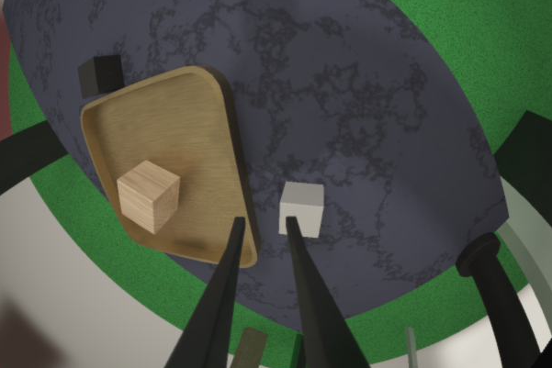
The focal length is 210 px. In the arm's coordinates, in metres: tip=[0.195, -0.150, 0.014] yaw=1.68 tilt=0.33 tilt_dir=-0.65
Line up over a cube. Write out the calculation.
Cube: pixel (302, 206)
Spot straight below the gripper: (282, 173)
Gap right in the picture: about 0.025 m
Gap up in the picture: about -0.012 m
Picture right, in the arm's axes = (cos(yaw), sin(yaw)) = (cos(1.68), sin(1.68)) = (-0.109, 0.994)
Picture up, in the arm's axes = (-sin(yaw), cos(yaw)) = (-0.994, -0.109)
Move = gap right * picture right + gap up * picture up = 0.025 * (-0.109, 0.994) + (-0.012) * (-0.994, -0.109) = (0.009, 0.026) m
Target = tip + move = (0.195, -0.150) + (0.009, 0.026) = (0.204, -0.124) m
Length of the move = sqrt(0.009^2 + 0.026^2) = 0.028 m
Lined up to begin with (within 0.02 m)? 0.028 >= 0.02, so no
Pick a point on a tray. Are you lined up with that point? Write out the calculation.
Tray: pixel (184, 150)
Spot straight below the gripper: (282, 173)
Gap right in the picture: about -0.115 m
Gap up in the picture: about 0.018 m
Picture right, in the arm's axes = (cos(yaw), sin(yaw)) = (cos(1.68), sin(1.68)) = (-0.109, 0.994)
Picture up, in the arm's axes = (-sin(yaw), cos(yaw)) = (-0.994, -0.109)
Move = gap right * picture right + gap up * picture up = -0.115 * (-0.109, 0.994) + 0.018 * (-0.994, -0.109) = (-0.005, -0.116) m
Target = tip + move = (0.195, -0.150) + (-0.005, -0.116) = (0.190, -0.266) m
Length of the move = sqrt((-0.005)^2 + (-0.116)^2) = 0.116 m
Lined up (within 0.02 m)? 0.116 >= 0.02, so no
